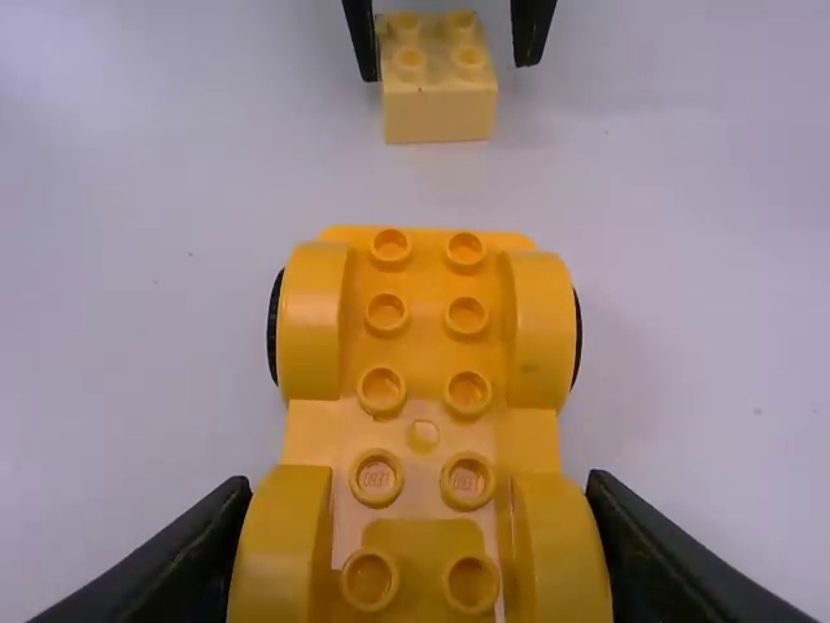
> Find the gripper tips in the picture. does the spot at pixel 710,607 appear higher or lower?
lower
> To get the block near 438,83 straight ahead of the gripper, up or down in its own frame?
up
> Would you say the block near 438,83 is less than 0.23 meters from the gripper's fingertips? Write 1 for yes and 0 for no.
1
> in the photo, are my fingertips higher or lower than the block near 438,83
lower
